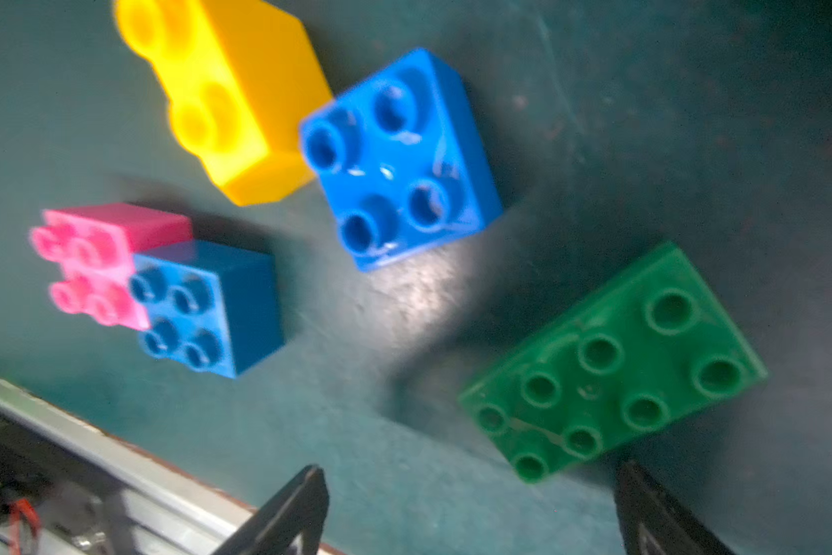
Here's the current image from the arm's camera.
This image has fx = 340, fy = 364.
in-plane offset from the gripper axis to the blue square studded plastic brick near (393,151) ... Left 14 mm, up 82 mm.
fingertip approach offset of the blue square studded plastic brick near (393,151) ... 8 mm.
